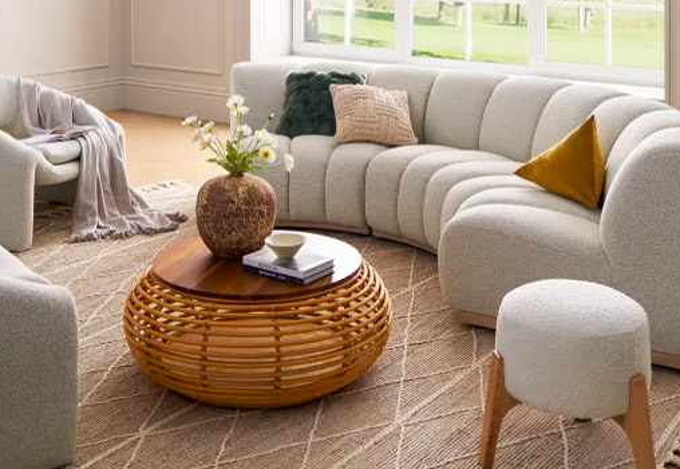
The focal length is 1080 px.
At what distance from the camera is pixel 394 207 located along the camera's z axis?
5.26 metres

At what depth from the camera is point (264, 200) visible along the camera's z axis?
12.6 ft

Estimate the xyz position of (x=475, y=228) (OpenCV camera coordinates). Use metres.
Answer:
(0.51, -0.02, 4.12)

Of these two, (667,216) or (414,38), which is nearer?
(667,216)

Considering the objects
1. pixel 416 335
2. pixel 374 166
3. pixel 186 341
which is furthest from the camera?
pixel 374 166

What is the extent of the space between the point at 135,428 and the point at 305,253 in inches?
33.1

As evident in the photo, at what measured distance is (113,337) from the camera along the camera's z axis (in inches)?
163

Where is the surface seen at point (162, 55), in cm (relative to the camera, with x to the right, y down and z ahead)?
(-150, -152, 916)

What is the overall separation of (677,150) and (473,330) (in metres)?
1.05

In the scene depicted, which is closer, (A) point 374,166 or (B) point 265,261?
(B) point 265,261

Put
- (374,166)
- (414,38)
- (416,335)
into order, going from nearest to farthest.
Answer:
(416,335), (374,166), (414,38)

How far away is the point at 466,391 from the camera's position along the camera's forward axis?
363cm

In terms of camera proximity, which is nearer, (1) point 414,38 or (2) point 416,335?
(2) point 416,335

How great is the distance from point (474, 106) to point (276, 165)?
1.04m

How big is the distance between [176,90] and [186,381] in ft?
19.7

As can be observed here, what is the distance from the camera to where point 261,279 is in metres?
3.59

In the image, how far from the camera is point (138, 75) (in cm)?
936

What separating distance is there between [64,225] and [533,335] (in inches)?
137

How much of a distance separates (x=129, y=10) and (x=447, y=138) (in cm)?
461

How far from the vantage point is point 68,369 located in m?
3.00

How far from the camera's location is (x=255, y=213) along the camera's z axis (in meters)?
3.79

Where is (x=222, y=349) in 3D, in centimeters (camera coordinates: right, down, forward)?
(-37, 36, 338)

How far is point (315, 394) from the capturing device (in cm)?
347
